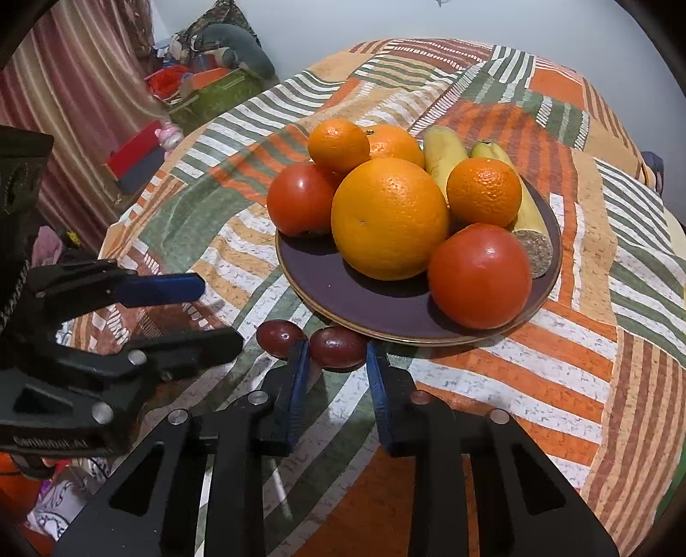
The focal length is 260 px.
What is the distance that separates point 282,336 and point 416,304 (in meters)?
0.071

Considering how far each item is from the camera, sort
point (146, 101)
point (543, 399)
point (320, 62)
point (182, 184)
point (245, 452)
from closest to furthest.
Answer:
1. point (245, 452)
2. point (543, 399)
3. point (182, 184)
4. point (320, 62)
5. point (146, 101)

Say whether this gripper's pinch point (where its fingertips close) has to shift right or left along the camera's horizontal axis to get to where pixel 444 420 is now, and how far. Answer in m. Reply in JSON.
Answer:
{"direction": "right", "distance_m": 0.031}

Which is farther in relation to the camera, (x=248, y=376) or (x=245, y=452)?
(x=248, y=376)

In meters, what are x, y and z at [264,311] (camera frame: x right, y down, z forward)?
(-0.042, 0.016, 0.154)

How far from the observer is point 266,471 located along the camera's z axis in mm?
92

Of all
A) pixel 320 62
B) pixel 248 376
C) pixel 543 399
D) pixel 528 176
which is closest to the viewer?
pixel 543 399

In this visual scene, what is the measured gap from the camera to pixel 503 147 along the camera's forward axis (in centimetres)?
19.6

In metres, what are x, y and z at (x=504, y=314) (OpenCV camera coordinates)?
(0.066, 0.012, 0.088)

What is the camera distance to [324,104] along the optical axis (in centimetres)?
33.3

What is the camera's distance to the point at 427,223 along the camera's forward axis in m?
0.108

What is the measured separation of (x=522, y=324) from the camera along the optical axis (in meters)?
0.110

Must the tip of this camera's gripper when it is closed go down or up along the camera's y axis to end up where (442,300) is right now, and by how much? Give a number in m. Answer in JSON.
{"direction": "up", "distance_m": 0.030}

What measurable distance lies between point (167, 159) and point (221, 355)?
369 millimetres

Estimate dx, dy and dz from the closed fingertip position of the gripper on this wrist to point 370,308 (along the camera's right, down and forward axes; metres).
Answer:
(0.017, -0.024, 0.004)

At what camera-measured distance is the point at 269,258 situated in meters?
0.175

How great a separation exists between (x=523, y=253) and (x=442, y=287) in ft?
0.123

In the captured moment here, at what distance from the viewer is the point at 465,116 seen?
229 mm

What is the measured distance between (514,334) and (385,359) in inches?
2.75

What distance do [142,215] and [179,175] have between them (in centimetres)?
7.6

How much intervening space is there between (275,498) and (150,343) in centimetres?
8.0

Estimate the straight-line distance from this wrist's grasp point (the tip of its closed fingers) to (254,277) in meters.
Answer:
0.081

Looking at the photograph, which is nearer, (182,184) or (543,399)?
(543,399)

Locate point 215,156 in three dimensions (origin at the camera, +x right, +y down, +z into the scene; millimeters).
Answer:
(-161, -172, 301)

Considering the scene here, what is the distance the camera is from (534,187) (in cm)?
16.2

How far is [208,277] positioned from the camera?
180mm

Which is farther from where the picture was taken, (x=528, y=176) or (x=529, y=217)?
(x=528, y=176)
